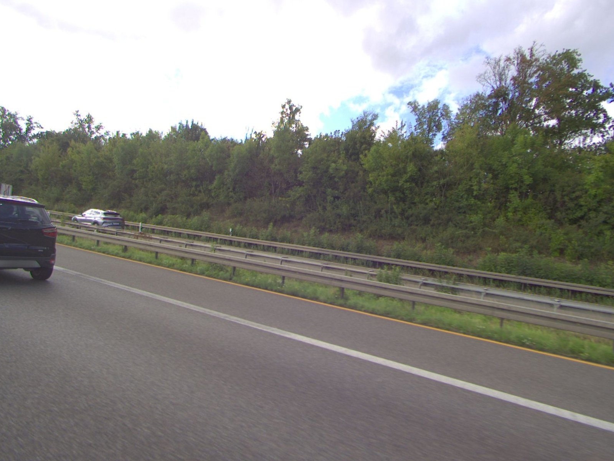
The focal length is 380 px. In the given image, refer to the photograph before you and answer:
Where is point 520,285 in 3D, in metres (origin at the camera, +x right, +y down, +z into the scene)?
(11.12, 2.77, 19.91)

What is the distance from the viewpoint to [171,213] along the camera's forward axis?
36.8 meters

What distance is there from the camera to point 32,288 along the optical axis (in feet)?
22.7

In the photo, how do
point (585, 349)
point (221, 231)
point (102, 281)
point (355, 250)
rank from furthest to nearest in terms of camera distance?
point (221, 231) > point (355, 250) > point (102, 281) > point (585, 349)

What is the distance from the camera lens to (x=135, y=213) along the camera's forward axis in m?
39.5

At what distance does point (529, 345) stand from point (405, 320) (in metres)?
2.53

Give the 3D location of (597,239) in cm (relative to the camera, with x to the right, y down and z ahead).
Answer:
(1497, 44, 1984)

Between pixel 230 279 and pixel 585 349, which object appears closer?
pixel 585 349

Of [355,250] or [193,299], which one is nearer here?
[193,299]

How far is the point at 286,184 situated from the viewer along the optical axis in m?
33.0

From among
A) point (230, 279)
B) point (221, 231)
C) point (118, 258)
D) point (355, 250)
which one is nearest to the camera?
point (230, 279)

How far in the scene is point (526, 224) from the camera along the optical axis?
78.1ft

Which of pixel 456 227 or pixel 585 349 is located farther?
pixel 456 227

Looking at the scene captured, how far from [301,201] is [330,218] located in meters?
3.67

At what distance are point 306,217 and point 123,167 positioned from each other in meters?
25.6

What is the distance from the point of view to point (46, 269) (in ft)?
21.4

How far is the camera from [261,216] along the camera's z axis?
1215 inches

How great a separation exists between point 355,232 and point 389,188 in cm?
391

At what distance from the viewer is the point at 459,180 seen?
25.5m

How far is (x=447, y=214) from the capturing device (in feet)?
83.3

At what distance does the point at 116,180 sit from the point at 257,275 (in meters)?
40.0

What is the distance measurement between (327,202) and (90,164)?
3503cm

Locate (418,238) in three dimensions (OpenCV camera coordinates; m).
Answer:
(7.39, 0.52, 25.28)
